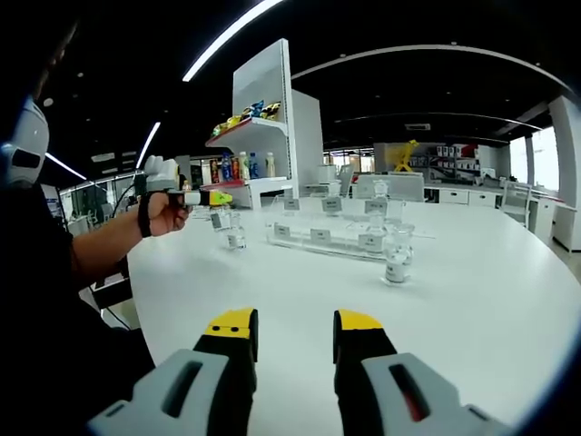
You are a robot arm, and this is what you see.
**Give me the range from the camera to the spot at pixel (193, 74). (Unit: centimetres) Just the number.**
179.0

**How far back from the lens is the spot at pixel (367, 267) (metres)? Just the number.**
0.332

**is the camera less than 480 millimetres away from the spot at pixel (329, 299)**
yes

